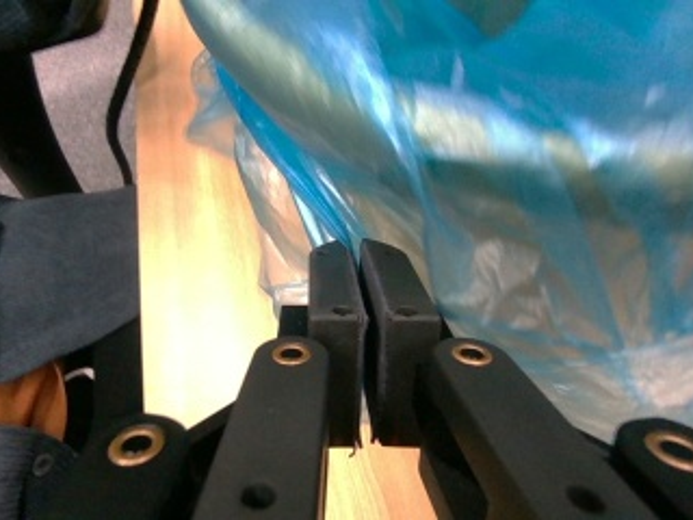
What distance is the spot at pixel 488,447 from the camera at in cm?
=> Depth: 5.6 cm.
Guess how far the dark sleeve located at 11,284 is from the lens. Use cm.
=> Estimated at 29.3 cm.
How much farther from the camera is the spot at pixel 1,31 than the spot at pixel 258,378 in cm?
=> Depth difference is 25.3 cm.
how far away is the spot at pixel 678,360 from the camera in this shot
Use cm.
=> Its depth is about 22.3 cm.
how much further back is the spot at pixel 59,87 compared to the spot at pixel 434,404
Use cm.
=> The spot at pixel 59,87 is farther by 128.3 cm.
What's the distance from my viewpoint to the spot at pixel 193,410 in cm?
=> Somewhere near 24.9 cm.
Work out how far the dark sleeve located at 11,284 is from the spot at pixel 59,87. Use cm.
=> Estimated: 136.0 cm.
